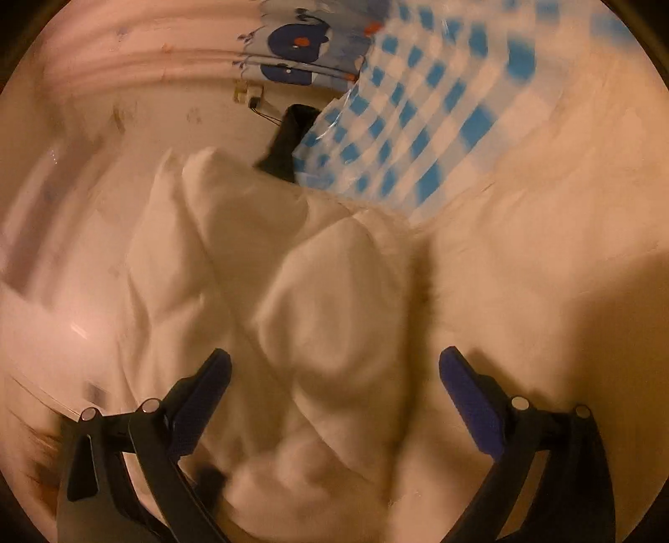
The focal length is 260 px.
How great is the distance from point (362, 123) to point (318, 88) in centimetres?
44.3

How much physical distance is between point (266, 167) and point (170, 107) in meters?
0.789

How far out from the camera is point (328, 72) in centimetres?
73.7

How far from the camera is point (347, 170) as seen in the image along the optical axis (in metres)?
0.668

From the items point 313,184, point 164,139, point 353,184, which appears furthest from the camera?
point 164,139

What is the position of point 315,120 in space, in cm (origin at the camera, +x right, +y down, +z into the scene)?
(-7.2, -59.7, 83.3)

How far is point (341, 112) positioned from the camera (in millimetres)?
684

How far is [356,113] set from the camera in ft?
2.058

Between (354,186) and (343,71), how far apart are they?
21.45 inches

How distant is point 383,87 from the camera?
0.515 m

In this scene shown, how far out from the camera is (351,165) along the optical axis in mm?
658

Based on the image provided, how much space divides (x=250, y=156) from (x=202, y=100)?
44.4cm

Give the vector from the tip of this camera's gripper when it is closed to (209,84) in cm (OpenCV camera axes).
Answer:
(-62.0, -101.0, 76.0)

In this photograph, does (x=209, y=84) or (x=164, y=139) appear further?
(x=164, y=139)

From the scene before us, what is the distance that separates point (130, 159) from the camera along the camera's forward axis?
1.002m

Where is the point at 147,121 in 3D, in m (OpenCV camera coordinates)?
(-1.125, -0.958, 1.018)

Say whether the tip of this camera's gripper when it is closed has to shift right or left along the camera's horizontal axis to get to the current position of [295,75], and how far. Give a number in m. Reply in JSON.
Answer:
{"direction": "left", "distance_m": 0.150}

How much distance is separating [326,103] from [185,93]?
0.782 m

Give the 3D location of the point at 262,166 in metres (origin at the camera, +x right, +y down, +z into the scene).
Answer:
(-0.314, -0.500, 1.023)

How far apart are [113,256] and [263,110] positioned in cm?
100.6

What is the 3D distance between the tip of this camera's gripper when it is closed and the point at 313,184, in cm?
78.7

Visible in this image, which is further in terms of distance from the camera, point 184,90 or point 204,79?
point 184,90

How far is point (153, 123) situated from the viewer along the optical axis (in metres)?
1.040

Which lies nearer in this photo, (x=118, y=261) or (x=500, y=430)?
(x=500, y=430)

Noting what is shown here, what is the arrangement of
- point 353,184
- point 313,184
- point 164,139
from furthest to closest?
point 164,139
point 313,184
point 353,184

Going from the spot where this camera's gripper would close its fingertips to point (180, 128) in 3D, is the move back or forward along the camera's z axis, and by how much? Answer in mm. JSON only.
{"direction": "forward", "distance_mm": 973}

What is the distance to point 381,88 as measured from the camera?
0.521 meters
